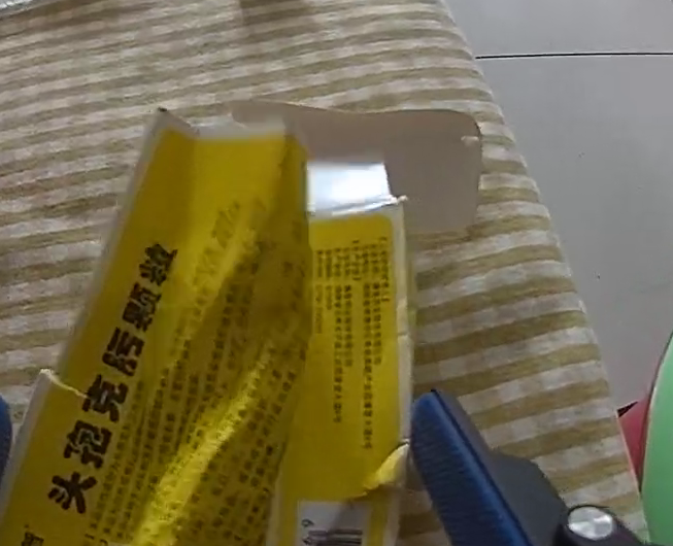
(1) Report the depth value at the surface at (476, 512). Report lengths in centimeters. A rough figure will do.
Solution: Somewhere near 9 centimeters.
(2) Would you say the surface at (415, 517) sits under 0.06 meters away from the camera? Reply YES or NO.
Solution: NO.
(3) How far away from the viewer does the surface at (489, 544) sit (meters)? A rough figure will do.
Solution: Estimated at 0.08 meters.
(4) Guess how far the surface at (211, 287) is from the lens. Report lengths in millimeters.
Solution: Estimated at 112 millimeters.
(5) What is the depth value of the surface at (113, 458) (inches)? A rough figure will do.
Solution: Roughly 4 inches.
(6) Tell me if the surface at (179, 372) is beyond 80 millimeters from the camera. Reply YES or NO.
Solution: YES.
